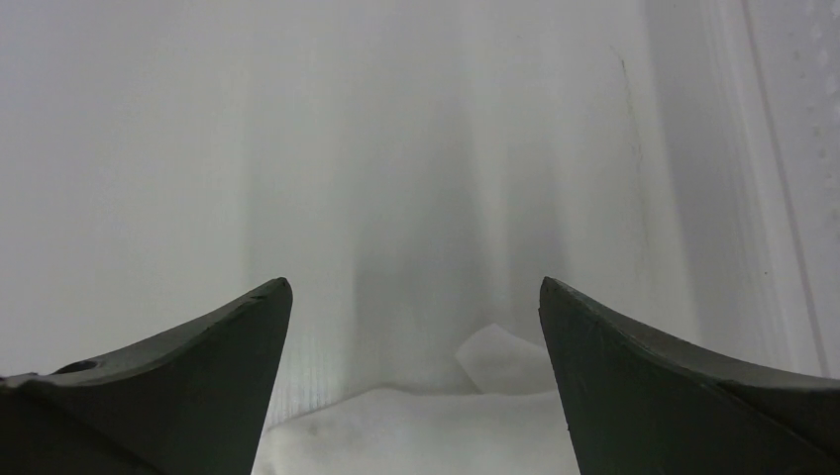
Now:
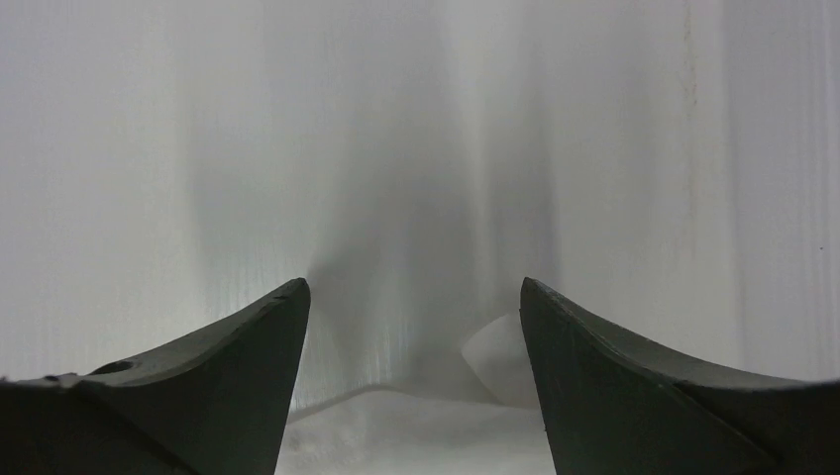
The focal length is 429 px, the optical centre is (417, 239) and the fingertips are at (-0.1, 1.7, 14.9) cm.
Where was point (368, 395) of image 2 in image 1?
[374, 392]
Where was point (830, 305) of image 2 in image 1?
[781, 322]
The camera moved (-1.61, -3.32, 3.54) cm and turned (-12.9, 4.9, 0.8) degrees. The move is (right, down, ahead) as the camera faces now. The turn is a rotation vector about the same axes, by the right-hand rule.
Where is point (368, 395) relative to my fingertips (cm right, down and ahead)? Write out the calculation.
Match in image 1: (374, 392)
Lens distortion: small
With the camera's turn undone = (374, 392) rotated by (12.9, -4.9, -0.8) degrees = (341, 292)
Parallax in y = 292 − 395 = -103 px
Pixels from centre = 292 − 239 = 53 px
Depth = (focal length × move down − pixels from centre × move ahead) ÷ parallax = (429 × (-3.32) − 53 × 3.54) ÷ (-103) = (-1424.28 − 187.62) ÷ (-103) = -1611.9 ÷ (-103) = 15.6 cm
Right of the camera = (x − centre x) × depth ÷ focal length = (368 − 417) × 15.6 ÷ 429 = -1.8 cm
Down from the camera = (y − centre y) × depth ÷ focal length = (395 − 239) × 15.6 ÷ 429 = 5.7 cm
Offset = (right, down, depth) − fingertips = (-1.8, 5.7, 15.6) − (-0.1, 1.7, 14.9) = (-1.7, 4.0, 0.7) cm
Between the fingers? no
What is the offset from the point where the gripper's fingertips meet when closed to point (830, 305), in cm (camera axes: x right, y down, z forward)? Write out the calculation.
Match in image 1: (781, 322)
Lens distortion: small
With the camera's turn undone = (781, 322) rotated by (12.9, -4.9, -0.8) degrees = (717, 218)
Parallax in x = 717 − 830 = -113 px
Pixels from centre = 717 − 417 = 300 px
Depth = (focal length × move right − pixels from centre × move ahead) ÷ parallax = (429 × (-1.61) − 300 × 3.54) ÷ (-113) = (-690.69 − 1062) ÷ (-113) = -1752.69 ÷ (-113) = 15.5 cm
Right of the camera ≈ 15.1 cm
Down from the camera ≈ 2.4 cm
Offset = (right, down, depth) − fingertips = (15.1, 2.4, 15.5) − (-0.1, 1.7, 14.9) = (15.2, 0.7, 0.6) cm
Between the fingers? no
